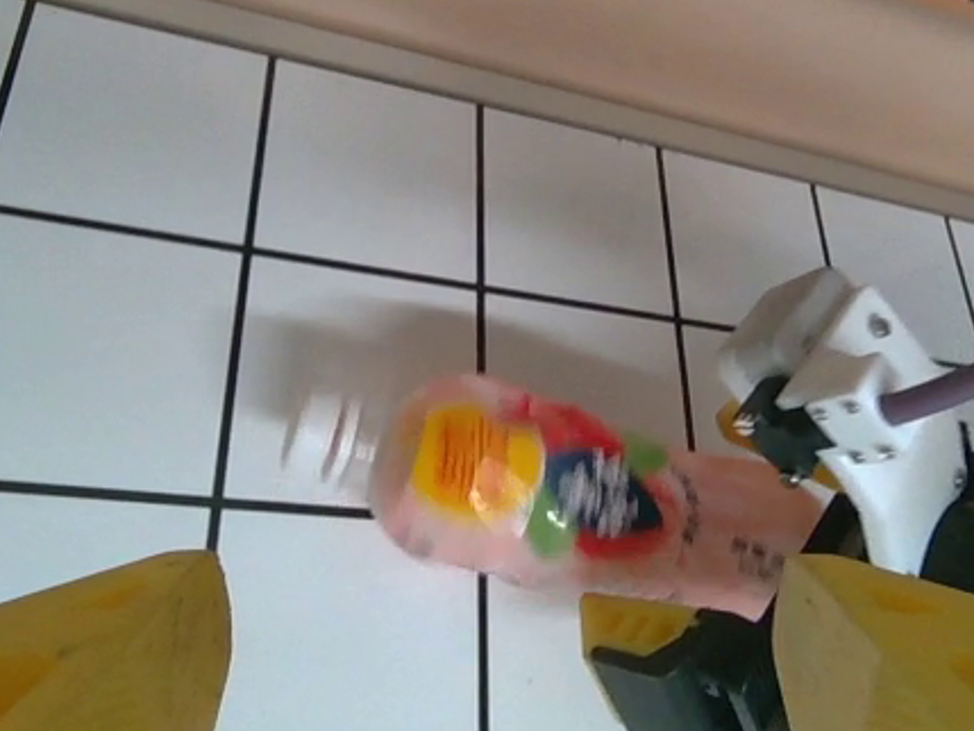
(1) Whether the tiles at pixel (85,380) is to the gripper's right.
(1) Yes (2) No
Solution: 2
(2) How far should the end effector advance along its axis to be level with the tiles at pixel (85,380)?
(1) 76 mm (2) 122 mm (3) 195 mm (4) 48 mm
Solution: 3
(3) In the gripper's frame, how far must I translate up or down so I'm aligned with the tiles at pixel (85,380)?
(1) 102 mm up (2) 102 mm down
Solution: 2
